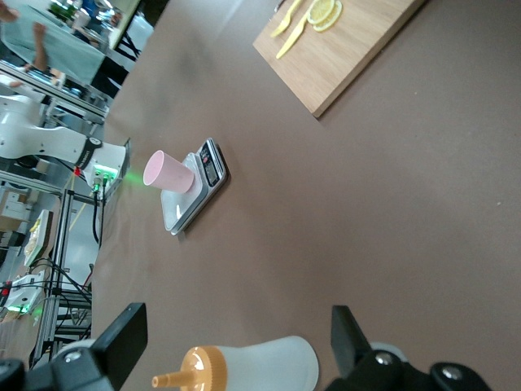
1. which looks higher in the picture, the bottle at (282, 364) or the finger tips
In the picture, the finger tips appear higher than the bottle at (282, 364).
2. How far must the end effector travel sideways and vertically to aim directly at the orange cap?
Shift it 1.7 inches left and 4.6 inches down.
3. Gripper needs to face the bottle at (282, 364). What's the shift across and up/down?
Approximately 1.4 inches right and 6.1 inches down.
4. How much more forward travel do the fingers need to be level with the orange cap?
Approximately 4.6 inches.
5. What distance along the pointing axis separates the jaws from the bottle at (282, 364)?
Close to 7.0 inches.
